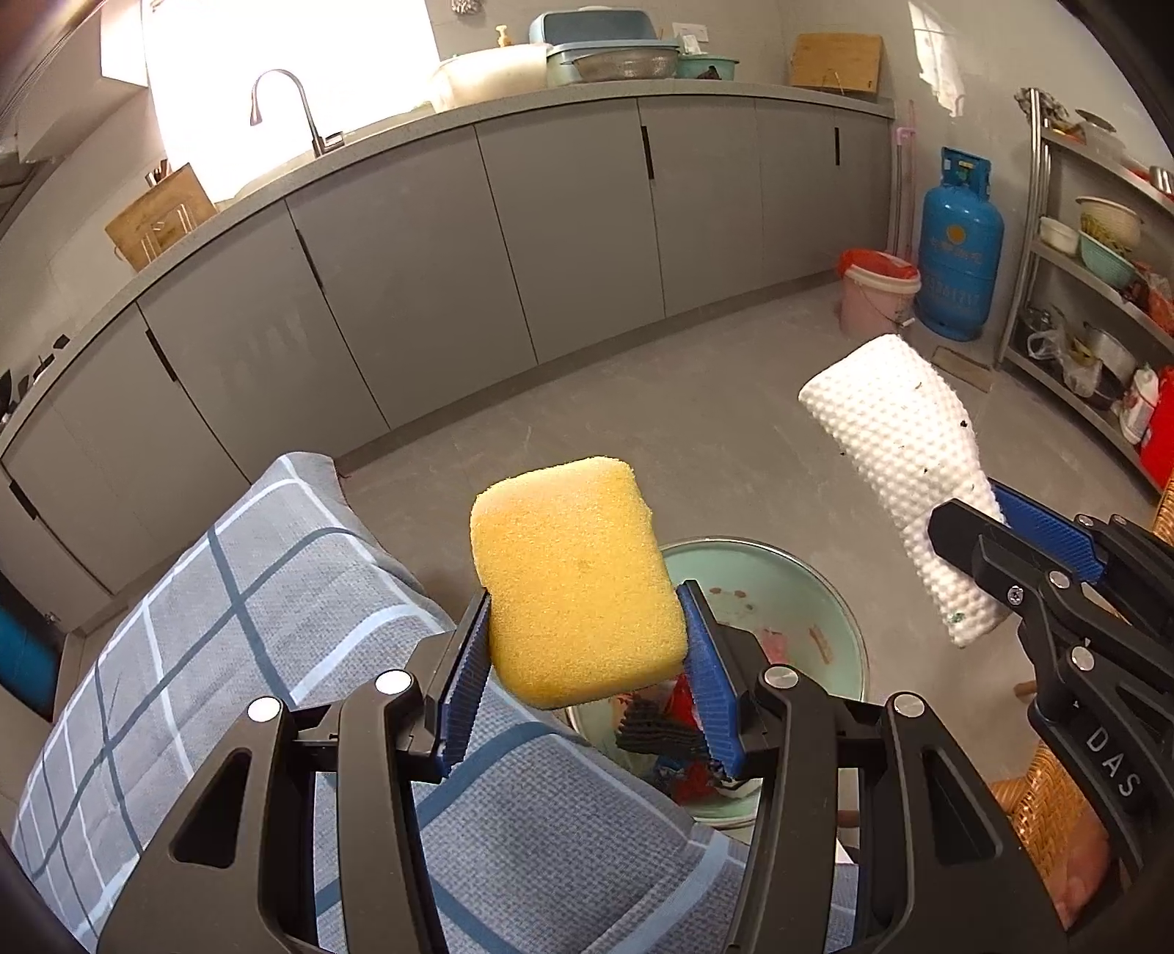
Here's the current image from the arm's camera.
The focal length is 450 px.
Prompt: How wide does the hand have to open to take the yellow sponge? Measure in mm. No need to be exact. Don't use digits.
Response: Forty-five millimetres.

Prompt: Tell me the distance from the camera to the yellow sponge. Measure in mm. No need to be exact. Don't use digits.
Response: One hundred six millimetres.

Prompt: Give me the depth of the grey checked cloth. Measure in mm. No need to be exact. Don't use digits.
Response: One hundred thirty-six millimetres.

